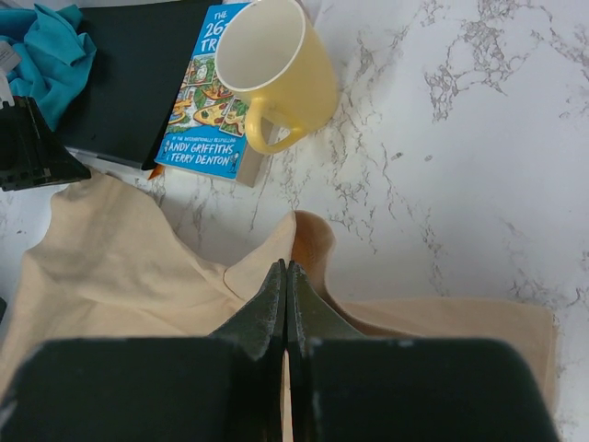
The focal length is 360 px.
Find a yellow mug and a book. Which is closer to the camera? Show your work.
Yellow mug: at (272, 62), depth ≈ 32.2 cm
Book: at (203, 142), depth ≈ 38.3 cm
Depths: 32.2 < 38.3
Closer to the camera: yellow mug
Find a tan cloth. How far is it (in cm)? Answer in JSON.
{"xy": [111, 272], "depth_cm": 43.2}
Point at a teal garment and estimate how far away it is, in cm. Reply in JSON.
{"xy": [51, 73], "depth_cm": 51.1}
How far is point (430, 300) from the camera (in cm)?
26.7
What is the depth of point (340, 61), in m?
0.356
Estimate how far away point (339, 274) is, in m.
0.314
